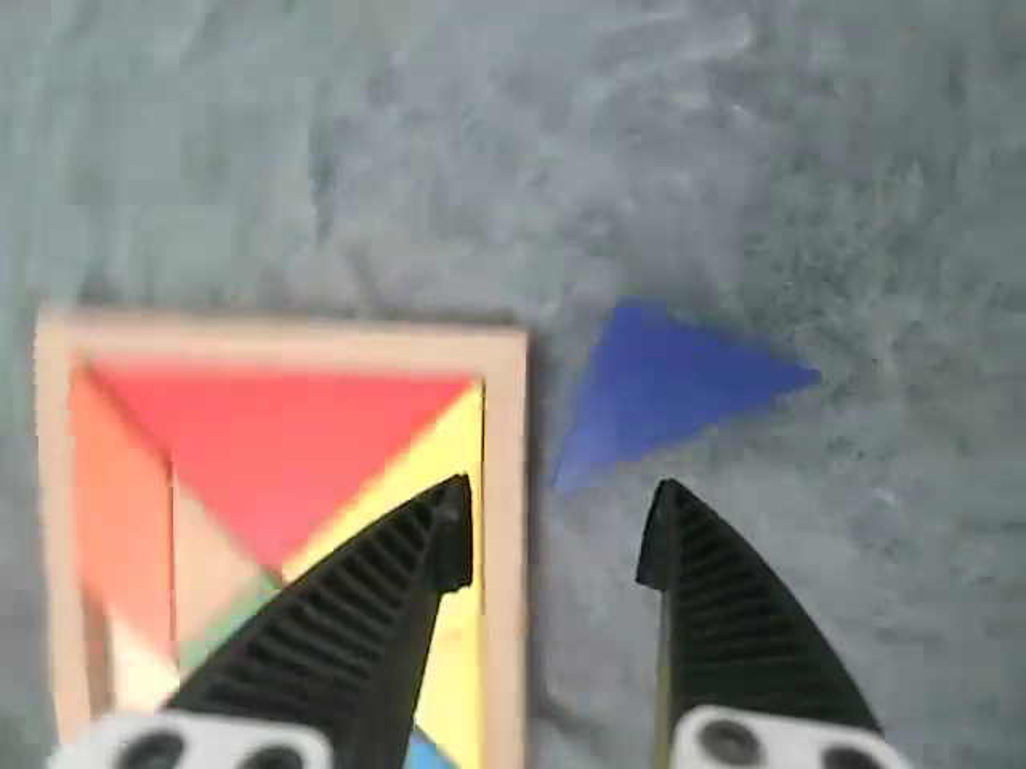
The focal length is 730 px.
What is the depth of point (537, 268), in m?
0.175
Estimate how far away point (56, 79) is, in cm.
18.8
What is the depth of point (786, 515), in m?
0.172
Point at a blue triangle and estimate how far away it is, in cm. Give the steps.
Location: (667, 391)
Opposite edges: (632, 299), (690, 437)
Size in pixels = √((690 − 632)² + (437 − 299)²) = 150 px
Real size ≈ 3.4 cm
Distance = focal length × real size / size in pixels = 730 × 3.4 / 150 = 16.5 cm
